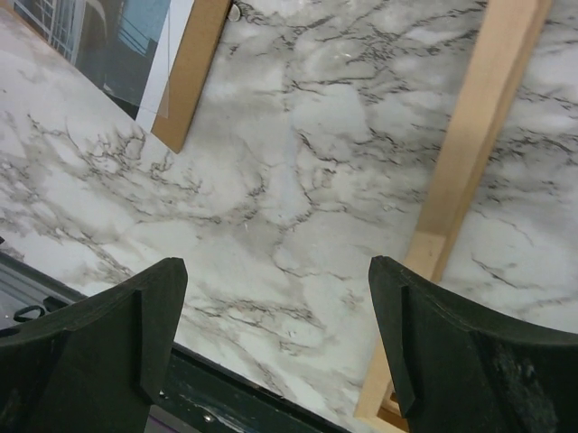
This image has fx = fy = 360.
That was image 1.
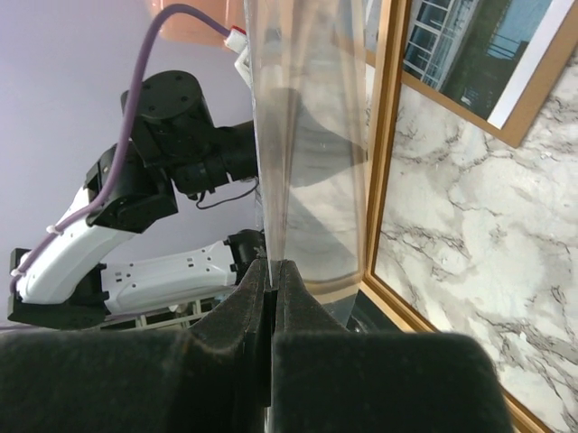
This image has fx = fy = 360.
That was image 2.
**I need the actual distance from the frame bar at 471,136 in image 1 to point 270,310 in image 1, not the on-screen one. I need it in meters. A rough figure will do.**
0.19 metres.

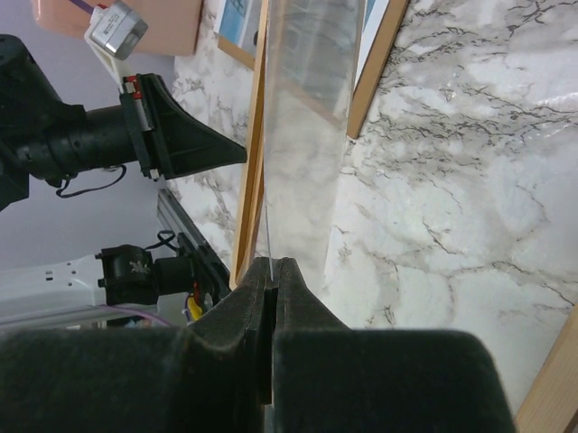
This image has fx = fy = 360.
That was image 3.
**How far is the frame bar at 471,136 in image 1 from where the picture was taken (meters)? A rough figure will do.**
0.14 metres.

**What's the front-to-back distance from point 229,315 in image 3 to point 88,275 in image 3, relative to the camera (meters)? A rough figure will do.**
0.42 metres.

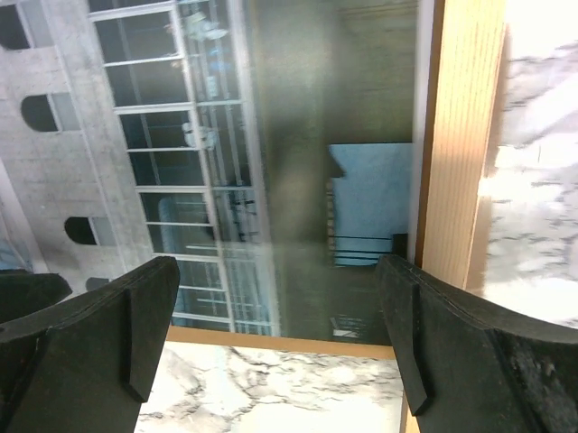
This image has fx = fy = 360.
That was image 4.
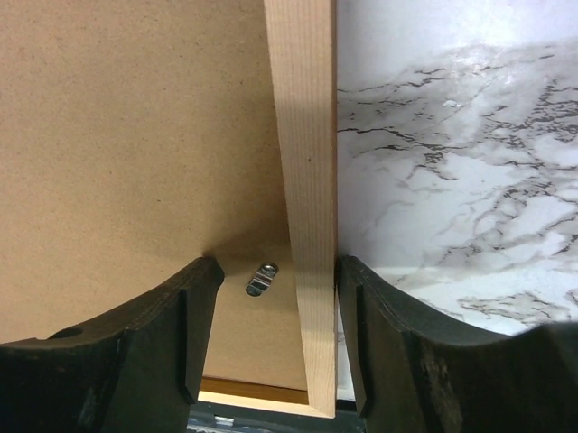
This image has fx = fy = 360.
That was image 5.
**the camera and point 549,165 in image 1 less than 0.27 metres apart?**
Yes.

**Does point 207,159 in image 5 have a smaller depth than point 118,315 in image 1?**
No.

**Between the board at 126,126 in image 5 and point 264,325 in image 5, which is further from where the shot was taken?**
Point 264,325 in image 5.

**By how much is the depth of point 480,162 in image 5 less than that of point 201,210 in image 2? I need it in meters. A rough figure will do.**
0.75 metres.

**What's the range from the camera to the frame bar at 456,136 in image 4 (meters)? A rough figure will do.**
0.12 metres.

